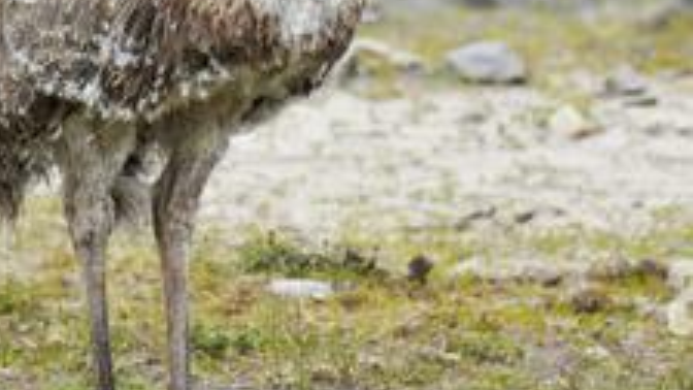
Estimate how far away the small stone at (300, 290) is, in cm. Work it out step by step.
Edge pixels: (268, 286), (333, 291)
Physical span ≈ 24.0 cm
Apparent span = √((333 - 268)² + (291 - 286)²) = 65 px
Focal length ≈ 3410 px
Distance from the camera = focal length × physical span / apparent span = 3410 × 24.0 / 65 = 1259.1 cm
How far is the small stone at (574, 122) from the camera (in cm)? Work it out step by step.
Edge pixels: (548, 125), (599, 125)
Physical span ≈ 22.2 cm
Apparent span = 599 - 548 = 51 px
Distance from the camera = focal length × physical span / apparent span = 3410 × 22.2 / 51 = 1484.4 cm
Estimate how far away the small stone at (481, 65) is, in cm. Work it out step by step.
Edge pixels: (445, 63), (524, 63)
Physical span ≈ 36.9 cm
Apparent span = 524 - 445 = 79 px
Distance from the camera = focal length × physical span / apparent span = 3410 × 36.9 / 79 = 1592.8 cm
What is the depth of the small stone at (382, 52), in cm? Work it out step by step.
Edge pixels: (352, 46), (422, 65)
Physical span ≈ 34.5 cm
Apparent span = √((422 - 352)² + (65 - 46)²) = 73 px
Distance from the camera = focal length × physical span / apparent span = 3410 × 34.5 / 73 = 1611.6 cm
